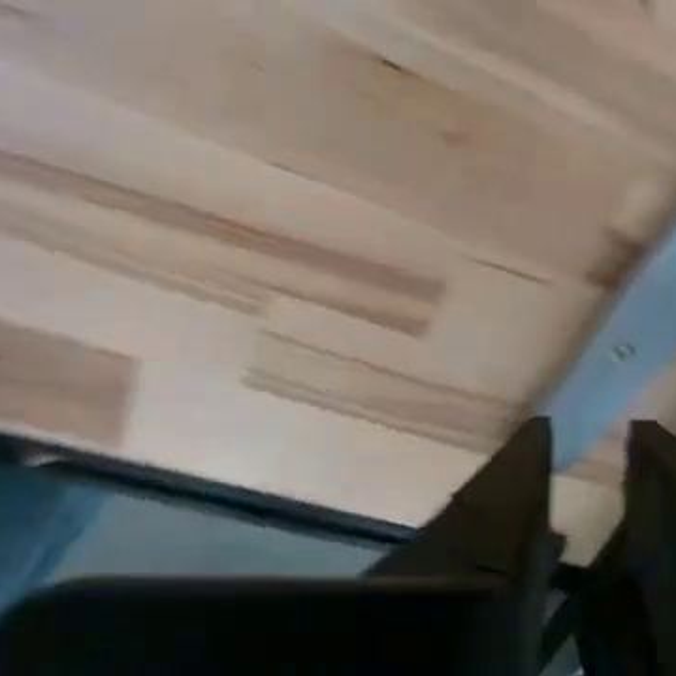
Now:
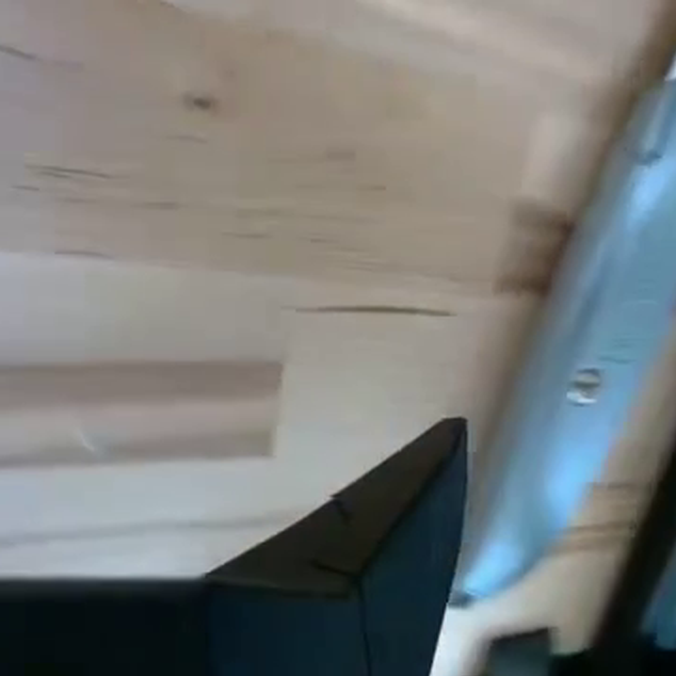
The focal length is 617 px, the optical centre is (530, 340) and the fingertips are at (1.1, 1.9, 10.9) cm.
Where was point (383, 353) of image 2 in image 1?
[504, 296]
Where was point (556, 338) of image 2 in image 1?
[611, 317]
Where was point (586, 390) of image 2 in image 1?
[620, 356]
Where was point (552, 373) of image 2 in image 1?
[602, 339]
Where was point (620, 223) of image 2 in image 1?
[665, 255]
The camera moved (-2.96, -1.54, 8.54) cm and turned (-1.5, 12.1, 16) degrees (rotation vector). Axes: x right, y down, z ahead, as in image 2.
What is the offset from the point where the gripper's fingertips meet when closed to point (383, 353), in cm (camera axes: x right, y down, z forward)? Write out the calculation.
In image 1: (504, 296)
Lens distortion: small
With the camera's turn undone = (504, 296) rotated by (1.5, -12.1, -16) degrees = (358, 306)
Disparity in y = 306 - 353 = -47 px
Pixels from centre = 306 - 340 = -34 px
Depth = (focal length * move down - pixels from centre * move ahead) / disparity = (617 * (-1.54) - (-34) * 8.54) / (-47) = (-950.18 - (-290.36)) / (-47) = -659.82 / (-47) = 14.0 cm
Right of the camera = (x - centre x) * depth / focal length = (383 - 530) * 14.0 / 617 = -3.3 cm
Down from the camera = (y - centre y) * depth / focal length = (353 - 340) * 14.0 / 617 = 0.3 cm
From the fingertips = (right, down, depth) - fingertips = (-3.3, 0.3, 14.0) - (1.1, 1.9, 10.9) = (-4.4, -1.6, 3.1) cm
If I closed now, would that point be between the fingertips? no
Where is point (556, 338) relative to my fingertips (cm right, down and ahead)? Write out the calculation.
In image 1: (611, 317)
Lens distortion: small
With the camera's turn undone = (611, 317) rotated by (1.5, -12.1, -16) degrees = (470, 298)
Disparity in x = 470 - 556 = -86 px
Pixels from centre = 470 - 530 = -60 px
Depth = (focal length * move right - pixels from centre * move ahead) / disparity = (617 * (-2.96) - (-60) * 8.54) / (-86) = (-1826.32 - (-512.4)) / (-86) = -1313.92 / (-86) = 15.3 cm
Right of the camera = (x - centre x) * depth / focal length = (556 - 530) * 15.3 / 617 = 0.6 cm
Down from the camera = (y - centre y) * depth / focal length = (338 - 340) * 15.3 / 617 = 0.0 cm
From the fingertips = (right, down, depth) - fingertips = (0.6, 0.0, 15.3) - (1.1, 1.9, 10.9) = (-0.5, -1.9, 4.4) cm
If I closed now, would that point be between the fingertips? no
